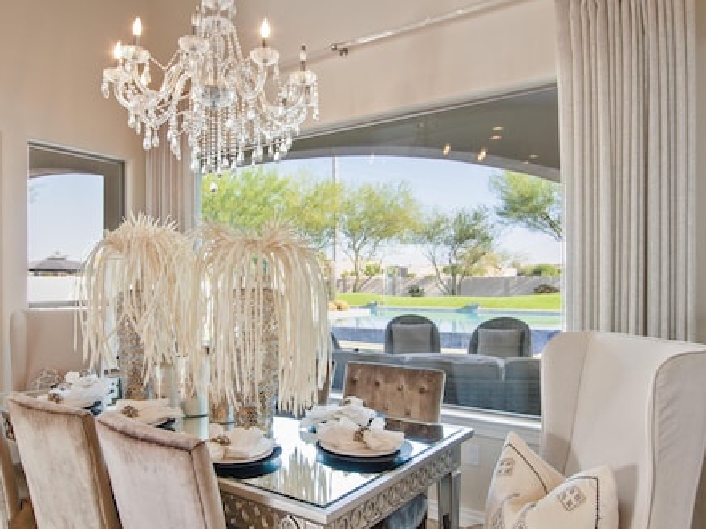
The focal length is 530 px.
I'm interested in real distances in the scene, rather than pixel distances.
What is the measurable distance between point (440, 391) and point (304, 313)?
92cm

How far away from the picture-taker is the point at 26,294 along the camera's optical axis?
372 cm

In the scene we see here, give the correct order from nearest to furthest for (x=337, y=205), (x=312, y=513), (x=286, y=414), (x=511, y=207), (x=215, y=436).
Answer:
(x=312, y=513)
(x=215, y=436)
(x=286, y=414)
(x=511, y=207)
(x=337, y=205)

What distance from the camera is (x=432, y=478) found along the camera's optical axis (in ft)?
6.28

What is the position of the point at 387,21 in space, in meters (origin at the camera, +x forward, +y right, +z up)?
(3.52, 0.20, 1.54)

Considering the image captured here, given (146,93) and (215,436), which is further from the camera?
(146,93)

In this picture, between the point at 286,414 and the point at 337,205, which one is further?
the point at 337,205

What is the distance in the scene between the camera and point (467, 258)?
11.1 ft

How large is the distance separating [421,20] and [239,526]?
3.02 m

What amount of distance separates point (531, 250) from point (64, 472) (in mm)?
2590

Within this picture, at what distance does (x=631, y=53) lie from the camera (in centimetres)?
262

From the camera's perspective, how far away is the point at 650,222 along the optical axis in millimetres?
2554

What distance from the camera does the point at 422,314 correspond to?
11.6ft

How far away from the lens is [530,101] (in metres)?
3.19

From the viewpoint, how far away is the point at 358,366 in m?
2.74

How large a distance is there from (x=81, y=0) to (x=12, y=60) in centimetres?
83

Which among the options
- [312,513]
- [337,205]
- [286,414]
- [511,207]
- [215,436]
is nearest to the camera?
[312,513]

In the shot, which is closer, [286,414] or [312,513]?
[312,513]

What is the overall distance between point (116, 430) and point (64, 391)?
114 cm

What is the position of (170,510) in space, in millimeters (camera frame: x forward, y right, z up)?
(1329, -479, -648)

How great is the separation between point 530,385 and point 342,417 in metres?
1.54

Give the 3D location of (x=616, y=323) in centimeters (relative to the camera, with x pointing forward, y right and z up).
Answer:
(261, 121, -28)

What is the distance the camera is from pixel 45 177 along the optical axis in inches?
158
